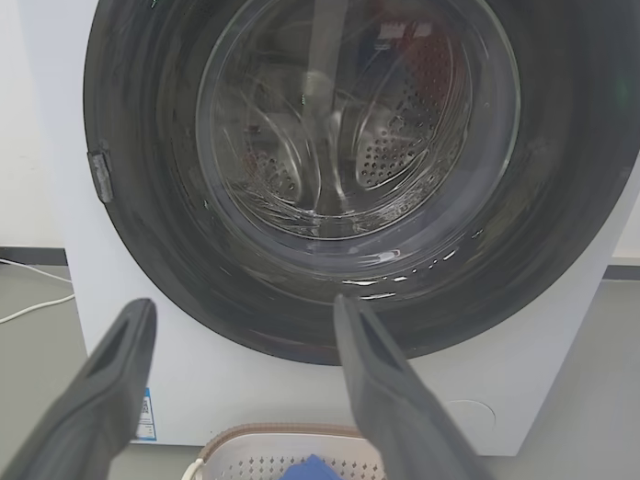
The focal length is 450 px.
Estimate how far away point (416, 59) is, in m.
0.427
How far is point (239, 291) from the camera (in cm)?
48.4
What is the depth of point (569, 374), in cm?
85.5
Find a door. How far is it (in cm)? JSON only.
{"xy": [582, 145], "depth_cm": 38.9}
